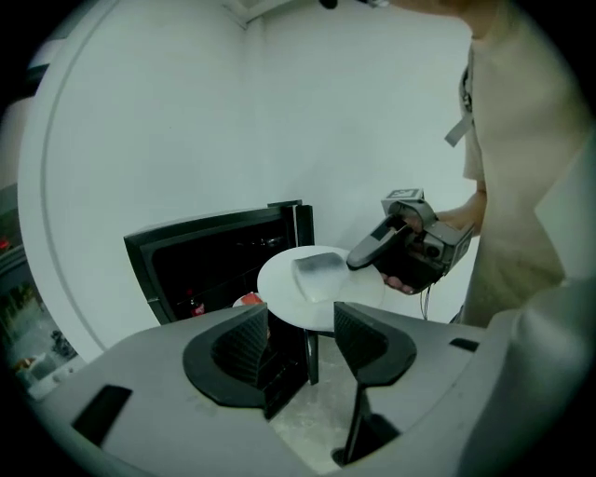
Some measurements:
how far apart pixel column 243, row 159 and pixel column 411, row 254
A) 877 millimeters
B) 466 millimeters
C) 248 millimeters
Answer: A
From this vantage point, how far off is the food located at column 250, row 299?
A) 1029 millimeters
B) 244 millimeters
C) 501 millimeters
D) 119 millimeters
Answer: C
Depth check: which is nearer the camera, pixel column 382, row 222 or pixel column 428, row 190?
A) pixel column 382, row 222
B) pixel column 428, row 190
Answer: A
